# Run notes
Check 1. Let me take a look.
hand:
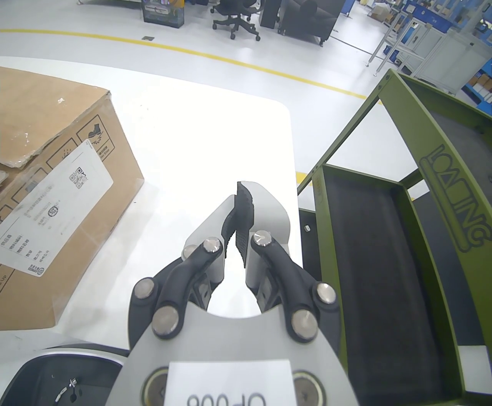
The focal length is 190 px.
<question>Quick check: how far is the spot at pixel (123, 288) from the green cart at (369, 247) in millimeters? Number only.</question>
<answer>638</answer>
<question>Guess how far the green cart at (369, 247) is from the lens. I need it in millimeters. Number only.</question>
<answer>545</answer>
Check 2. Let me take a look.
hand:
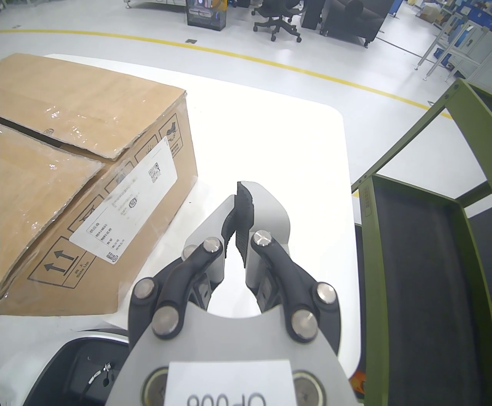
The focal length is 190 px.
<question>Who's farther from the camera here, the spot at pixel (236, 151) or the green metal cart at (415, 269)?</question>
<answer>green metal cart at (415, 269)</answer>
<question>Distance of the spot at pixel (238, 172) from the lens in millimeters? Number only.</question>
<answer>357</answer>
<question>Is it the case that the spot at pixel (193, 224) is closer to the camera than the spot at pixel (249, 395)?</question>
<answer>no</answer>
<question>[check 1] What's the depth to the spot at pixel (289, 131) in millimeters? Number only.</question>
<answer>464</answer>
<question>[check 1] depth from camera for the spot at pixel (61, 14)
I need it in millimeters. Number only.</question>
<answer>2012</answer>
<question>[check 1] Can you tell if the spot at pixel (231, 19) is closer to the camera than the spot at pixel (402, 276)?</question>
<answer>no</answer>
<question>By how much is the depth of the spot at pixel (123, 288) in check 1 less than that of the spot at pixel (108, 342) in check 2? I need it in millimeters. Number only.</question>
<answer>235</answer>
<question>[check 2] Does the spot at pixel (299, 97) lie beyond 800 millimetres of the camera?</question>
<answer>yes</answer>
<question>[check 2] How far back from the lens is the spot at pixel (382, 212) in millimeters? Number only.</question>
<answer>557</answer>
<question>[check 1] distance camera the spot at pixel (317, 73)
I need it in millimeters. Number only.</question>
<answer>2163</answer>
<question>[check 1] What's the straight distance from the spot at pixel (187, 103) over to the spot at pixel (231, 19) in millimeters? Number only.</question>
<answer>2894</answer>
